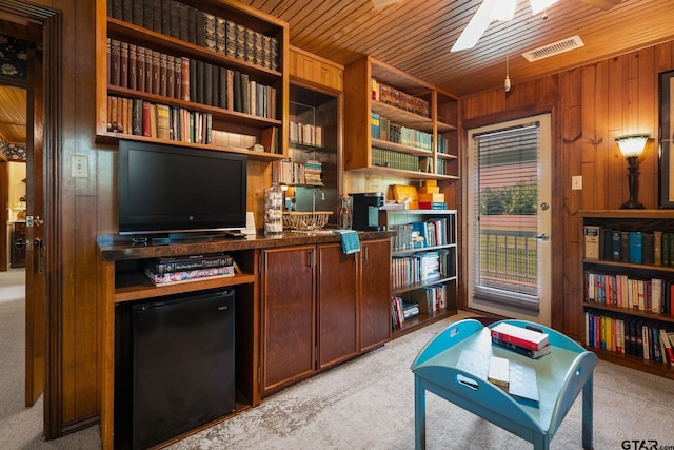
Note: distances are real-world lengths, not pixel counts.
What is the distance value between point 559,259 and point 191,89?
3453 mm

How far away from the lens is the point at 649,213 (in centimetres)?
233

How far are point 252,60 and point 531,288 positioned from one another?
333 cm

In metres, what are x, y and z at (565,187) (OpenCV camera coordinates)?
(2.17, -0.36, 3.05)

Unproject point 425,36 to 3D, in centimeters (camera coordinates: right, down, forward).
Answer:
(69, -146, 248)

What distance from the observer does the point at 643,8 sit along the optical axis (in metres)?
2.11

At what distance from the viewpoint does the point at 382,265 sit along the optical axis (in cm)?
264

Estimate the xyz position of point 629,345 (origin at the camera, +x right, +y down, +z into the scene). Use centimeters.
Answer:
(228, 94, 250)

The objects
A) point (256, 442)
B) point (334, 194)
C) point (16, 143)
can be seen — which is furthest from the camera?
point (16, 143)

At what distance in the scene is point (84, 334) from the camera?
1787 mm

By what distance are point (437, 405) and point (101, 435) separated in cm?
185

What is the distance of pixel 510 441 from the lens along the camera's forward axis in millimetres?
1620

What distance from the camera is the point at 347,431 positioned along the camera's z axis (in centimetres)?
169

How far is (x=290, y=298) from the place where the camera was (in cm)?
203

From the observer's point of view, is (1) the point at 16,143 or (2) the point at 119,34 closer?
(2) the point at 119,34

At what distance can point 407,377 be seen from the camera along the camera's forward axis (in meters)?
2.26

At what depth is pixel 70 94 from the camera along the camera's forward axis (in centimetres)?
173

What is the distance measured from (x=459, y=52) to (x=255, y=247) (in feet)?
7.67

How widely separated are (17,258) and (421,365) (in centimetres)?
871

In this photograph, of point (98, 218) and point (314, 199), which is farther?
point (314, 199)

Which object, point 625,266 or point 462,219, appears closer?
point 625,266

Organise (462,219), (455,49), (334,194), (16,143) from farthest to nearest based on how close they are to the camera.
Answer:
(16,143), (462,219), (334,194), (455,49)

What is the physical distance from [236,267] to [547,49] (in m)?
2.96
